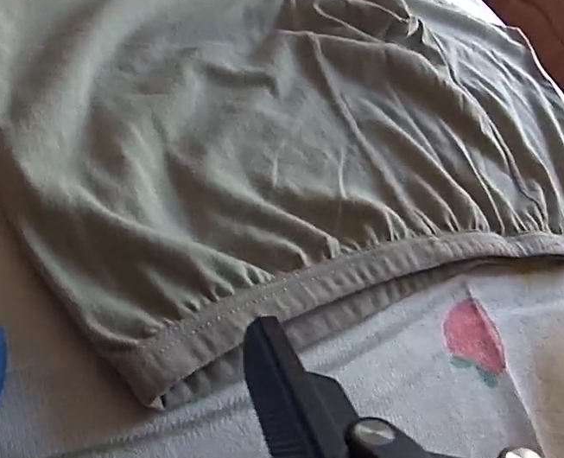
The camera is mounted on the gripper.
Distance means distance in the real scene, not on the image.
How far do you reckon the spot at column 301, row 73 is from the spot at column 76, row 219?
approximately 137 mm

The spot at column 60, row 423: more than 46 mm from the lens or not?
yes

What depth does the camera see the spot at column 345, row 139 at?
approximately 223 mm

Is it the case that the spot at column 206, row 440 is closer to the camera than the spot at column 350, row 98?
yes

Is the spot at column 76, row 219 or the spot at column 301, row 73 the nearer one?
the spot at column 76, row 219

